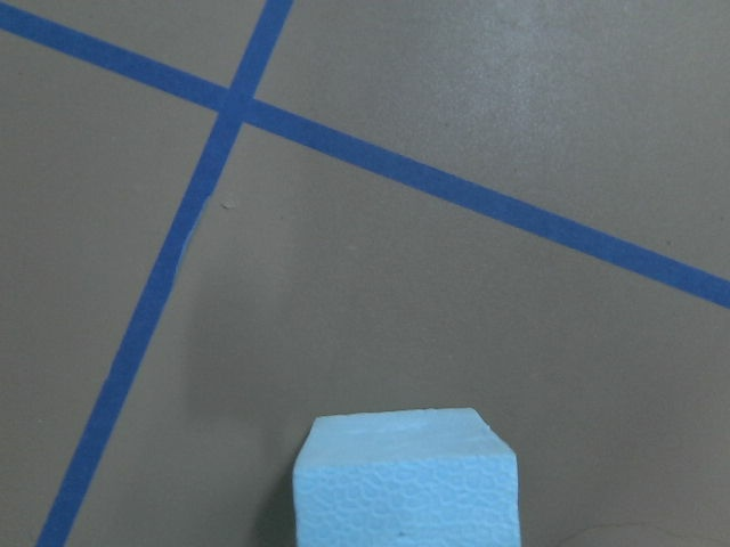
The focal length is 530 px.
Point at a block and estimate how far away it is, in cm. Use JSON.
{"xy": [406, 478], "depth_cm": 13.6}
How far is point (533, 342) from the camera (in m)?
0.200
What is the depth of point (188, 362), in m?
0.200
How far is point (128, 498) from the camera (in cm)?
19.7
